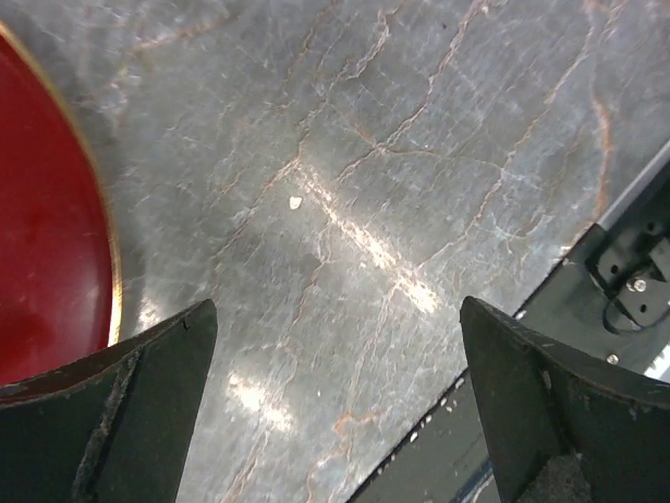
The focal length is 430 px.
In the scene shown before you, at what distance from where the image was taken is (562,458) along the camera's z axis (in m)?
0.080

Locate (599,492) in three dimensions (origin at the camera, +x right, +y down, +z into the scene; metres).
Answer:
(0.045, 0.041, 0.070)

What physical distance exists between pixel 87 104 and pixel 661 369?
0.404m

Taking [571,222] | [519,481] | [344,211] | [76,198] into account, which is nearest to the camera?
[519,481]

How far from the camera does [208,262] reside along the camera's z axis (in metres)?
0.222

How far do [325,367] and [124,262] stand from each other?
12.0cm

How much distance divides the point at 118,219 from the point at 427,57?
0.186 m

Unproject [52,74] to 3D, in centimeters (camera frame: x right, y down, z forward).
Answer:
(-12.9, -8.1, 19.6)

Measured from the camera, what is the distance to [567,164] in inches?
10.62

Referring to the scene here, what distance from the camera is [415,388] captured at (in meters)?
0.260

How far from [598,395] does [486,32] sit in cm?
23.8

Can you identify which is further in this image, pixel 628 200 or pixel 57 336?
pixel 628 200

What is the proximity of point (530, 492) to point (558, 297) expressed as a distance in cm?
21.1

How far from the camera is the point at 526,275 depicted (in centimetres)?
27.2

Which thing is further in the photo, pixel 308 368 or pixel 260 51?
pixel 308 368

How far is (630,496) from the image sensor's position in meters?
0.064

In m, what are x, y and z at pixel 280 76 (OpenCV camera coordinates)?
(-0.028, -0.090, 0.221)

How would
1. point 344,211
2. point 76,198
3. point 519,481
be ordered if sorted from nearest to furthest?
point 519,481, point 76,198, point 344,211

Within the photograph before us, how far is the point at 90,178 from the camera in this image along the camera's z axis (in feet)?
0.659

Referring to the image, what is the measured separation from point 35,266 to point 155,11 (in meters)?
0.133

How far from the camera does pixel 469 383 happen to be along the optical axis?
0.268 m

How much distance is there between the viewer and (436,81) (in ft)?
0.794

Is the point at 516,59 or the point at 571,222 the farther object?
the point at 571,222
